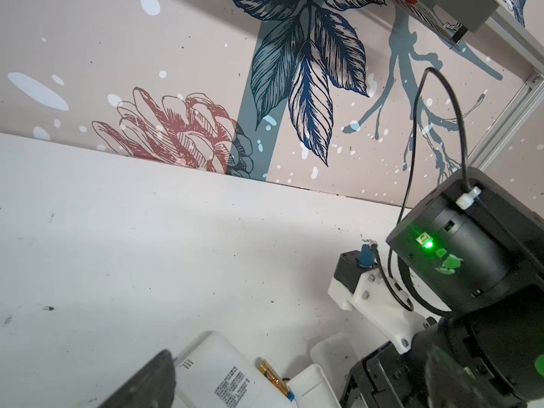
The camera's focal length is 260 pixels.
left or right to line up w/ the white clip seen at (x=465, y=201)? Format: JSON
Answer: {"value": "right"}
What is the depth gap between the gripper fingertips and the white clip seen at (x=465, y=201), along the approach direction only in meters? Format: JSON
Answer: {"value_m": 0.069}
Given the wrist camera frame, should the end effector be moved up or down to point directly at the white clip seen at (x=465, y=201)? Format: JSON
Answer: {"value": "up"}
